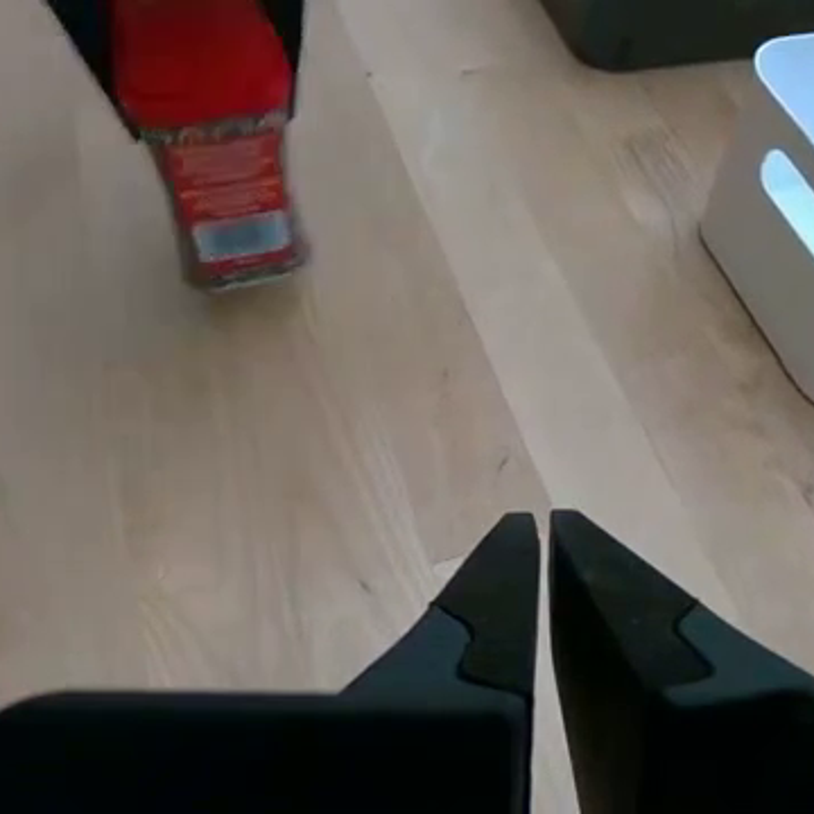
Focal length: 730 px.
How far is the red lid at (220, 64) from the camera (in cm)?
21.2
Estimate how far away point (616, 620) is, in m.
0.07
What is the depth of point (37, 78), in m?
0.35
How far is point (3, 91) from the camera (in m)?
0.34
